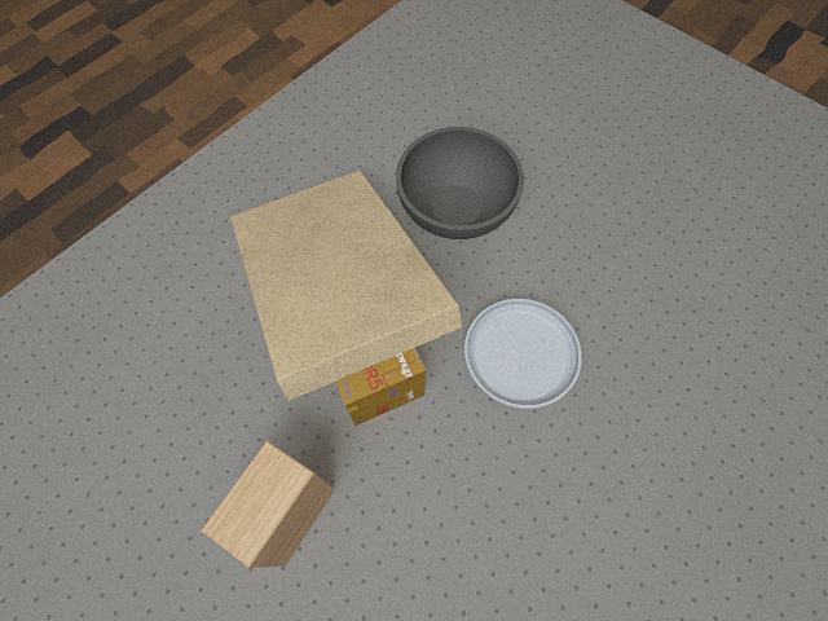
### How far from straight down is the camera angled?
25 deg

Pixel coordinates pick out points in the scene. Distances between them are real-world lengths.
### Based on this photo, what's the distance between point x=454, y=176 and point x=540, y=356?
0.16 m

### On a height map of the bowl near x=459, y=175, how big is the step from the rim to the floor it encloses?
0.04 m

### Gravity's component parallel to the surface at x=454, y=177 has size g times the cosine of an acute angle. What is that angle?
56 deg

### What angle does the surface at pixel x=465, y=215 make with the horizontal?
0 deg

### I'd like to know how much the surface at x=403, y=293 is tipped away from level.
23 deg

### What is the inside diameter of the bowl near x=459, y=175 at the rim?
0.08 m

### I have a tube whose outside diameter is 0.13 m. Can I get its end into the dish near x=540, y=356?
No

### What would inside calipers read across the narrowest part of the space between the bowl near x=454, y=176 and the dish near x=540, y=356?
0.05 m

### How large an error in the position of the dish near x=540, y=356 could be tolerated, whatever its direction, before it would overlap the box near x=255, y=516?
0.11 m

